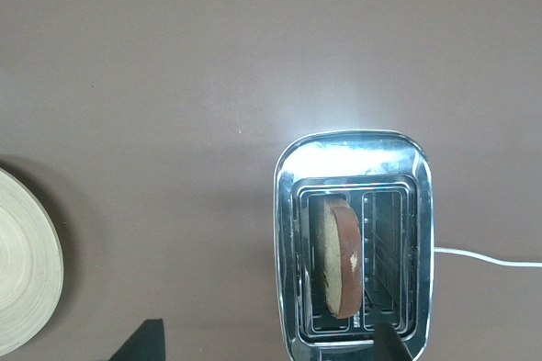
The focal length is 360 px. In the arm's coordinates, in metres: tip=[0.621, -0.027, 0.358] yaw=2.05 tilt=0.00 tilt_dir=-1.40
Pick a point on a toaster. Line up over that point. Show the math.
Toaster: at (350, 154)
Going straight down, the gripper lands at: (283, 241)
Offset right in the image: about 0.063 m
Offset up in the image: about 0.082 m
Image right, in the arm's axes = (cos(yaw), sin(yaw)) = (cos(2.05), sin(2.05)) = (-0.461, 0.887)
Image up, in the arm's axes = (-sin(yaw), cos(yaw)) = (-0.887, -0.461)
Move = offset right * image right + offset up * image up = 0.063 * (-0.461, 0.887) + 0.082 * (-0.887, -0.461) = (-0.102, 0.018) m
Target = tip + move = (0.621, -0.027) + (-0.102, 0.018) = (0.519, -0.009) m
Distance to move = sqrt((-0.102)^2 + 0.018^2) = 0.104 m
Lined up already (within 0.02 m)? 0.104 >= 0.02, so no
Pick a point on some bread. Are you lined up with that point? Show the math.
Bread: at (342, 259)
Going straight down, the gripper lands at: (283, 241)
Offset right in the image: about 0.050 m
Offset up in the image: about -0.004 m
Image right, in the arm's axes = (cos(yaw), sin(yaw)) = (cos(2.05), sin(2.05)) = (-0.461, 0.887)
Image up, in the arm's axes = (-sin(yaw), cos(yaw)) = (-0.887, -0.461)
Move = offset right * image right + offset up * image up = 0.050 * (-0.461, 0.887) + (-0.004) * (-0.887, -0.461) = (-0.020, 0.046) m
Target = tip + move = (0.621, -0.027) + (-0.020, 0.046) = (0.601, 0.019) m
Distance to move = sqrt((-0.020)^2 + 0.046^2) = 0.050 m
Lined up (within 0.02 m)? 0.050 >= 0.02, so no
